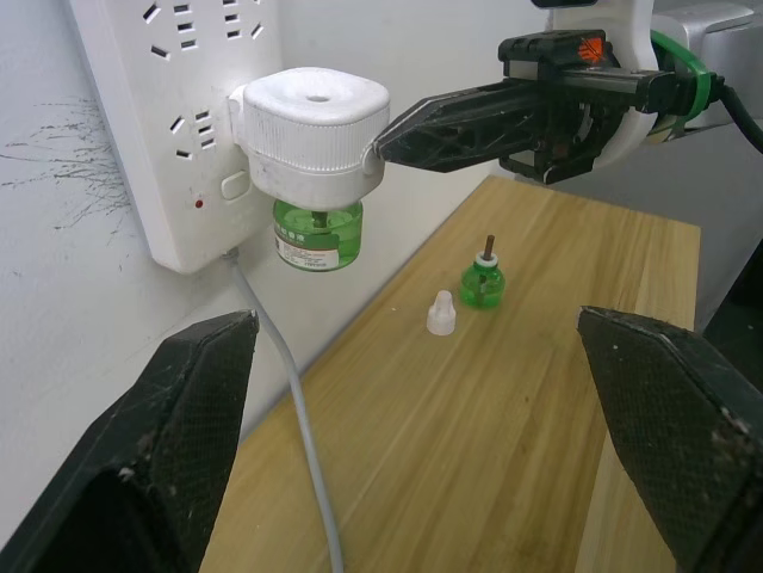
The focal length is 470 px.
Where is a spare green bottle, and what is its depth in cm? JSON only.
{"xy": [483, 283], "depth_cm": 44.9}
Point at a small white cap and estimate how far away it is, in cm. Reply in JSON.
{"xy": [441, 313], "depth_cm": 42.3}
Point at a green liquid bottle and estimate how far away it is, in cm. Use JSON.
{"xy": [318, 234], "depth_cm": 20.8}
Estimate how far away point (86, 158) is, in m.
0.188
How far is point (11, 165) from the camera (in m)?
0.167
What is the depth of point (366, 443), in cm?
34.8
